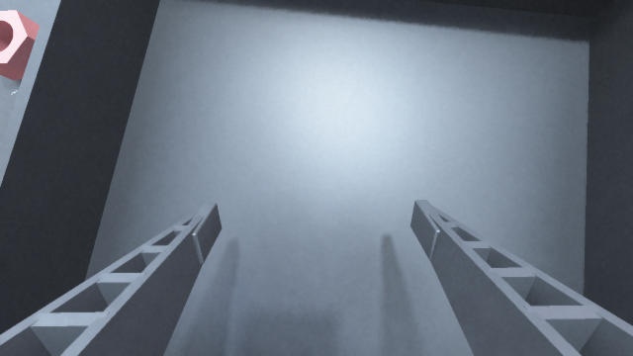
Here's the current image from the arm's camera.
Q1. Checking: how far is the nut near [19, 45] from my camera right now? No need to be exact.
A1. 170 millimeters.

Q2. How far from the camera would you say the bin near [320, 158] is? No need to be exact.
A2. 167 millimeters.

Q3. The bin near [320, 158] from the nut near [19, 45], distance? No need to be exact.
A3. 212 millimeters.

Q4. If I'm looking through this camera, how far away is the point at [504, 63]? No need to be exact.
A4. 170 millimeters.

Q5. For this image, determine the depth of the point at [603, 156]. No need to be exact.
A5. 149 millimeters.

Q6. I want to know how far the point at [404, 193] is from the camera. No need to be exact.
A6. 161 millimeters.

